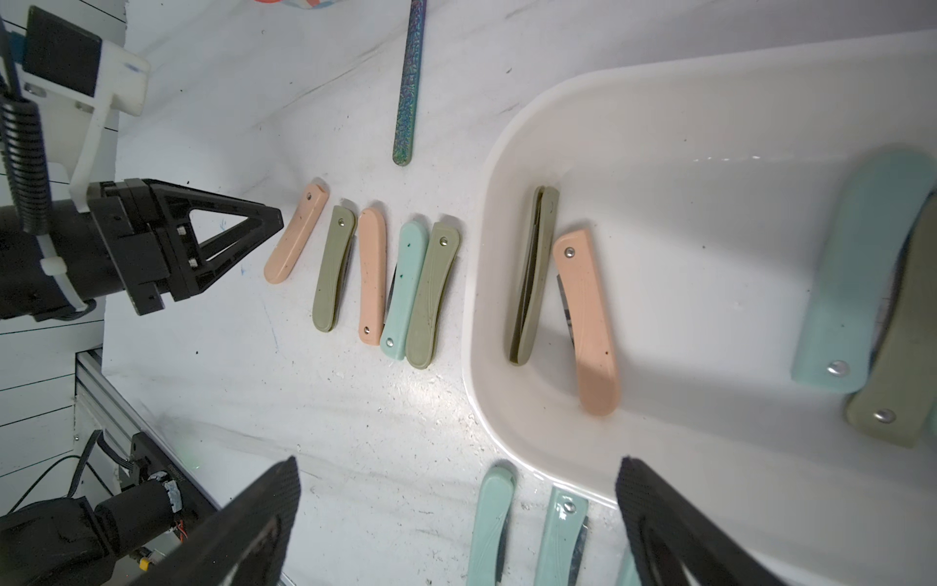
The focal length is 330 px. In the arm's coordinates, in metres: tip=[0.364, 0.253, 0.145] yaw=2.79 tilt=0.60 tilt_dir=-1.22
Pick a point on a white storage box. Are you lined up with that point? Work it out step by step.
White storage box: pixel (685, 193)
Going straight down, the gripper lands at: (538, 376)
Offset right in the picture: about 0.076 m
Offset up in the picture: about 0.099 m
Picture right, in the arm's axes = (cos(yaw), sin(yaw)) = (cos(2.79), sin(2.79)) = (-0.939, 0.344)
Picture up, in the arm's axes = (-sin(yaw), cos(yaw)) = (-0.344, -0.939)
Move = offset right * picture right + offset up * picture up = 0.076 * (-0.939, 0.344) + 0.099 * (-0.344, -0.939) = (-0.105, -0.067) m
Goal = tip + move = (0.364, 0.253) + (-0.105, -0.067) = (0.259, 0.186) m
Distance to move = sqrt((-0.105)^2 + (-0.067)^2) = 0.125 m
Lined up (within 0.02 m)? 0.125 >= 0.02, so no
